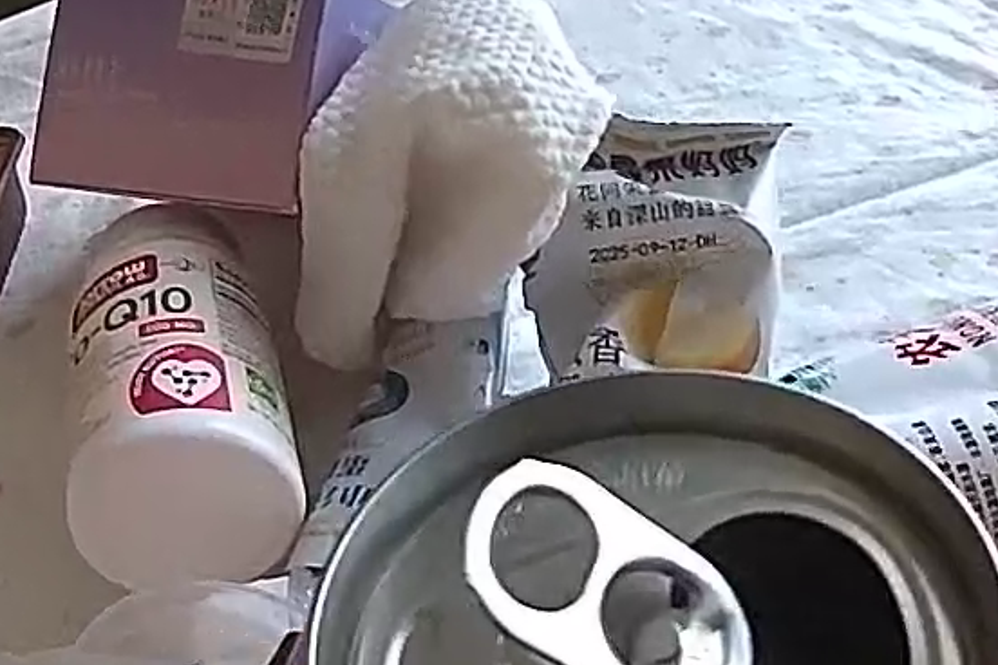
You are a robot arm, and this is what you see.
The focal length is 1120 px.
Toward the crumpled paper towel at [456, 149], the white pill bottle at [176, 402] must move in the image in this vertical direction: up.
In the frame, the crumpled paper towel at [456, 149] relative to the purple box at [203, 85] is on the right.
Horizontal move in the image needed to bring the white pill bottle at [176, 402] to the crumpled paper towel at [456, 149]: right.
The answer for where the white pill bottle at [176, 402] is vertically in the image relative to the purple box at [203, 85] is down.
